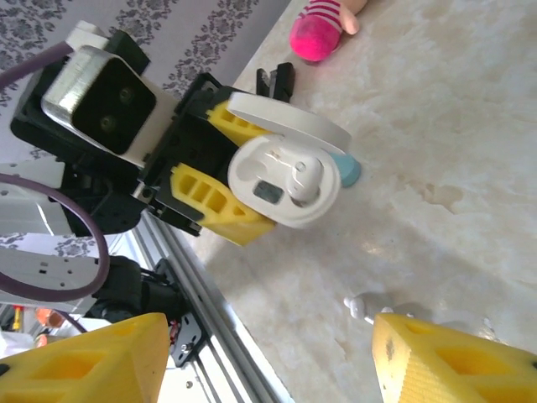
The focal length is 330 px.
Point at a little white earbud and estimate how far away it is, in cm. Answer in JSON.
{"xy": [303, 184], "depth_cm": 14.8}
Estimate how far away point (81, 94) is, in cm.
15.2
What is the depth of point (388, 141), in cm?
41.5
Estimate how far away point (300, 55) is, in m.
0.550
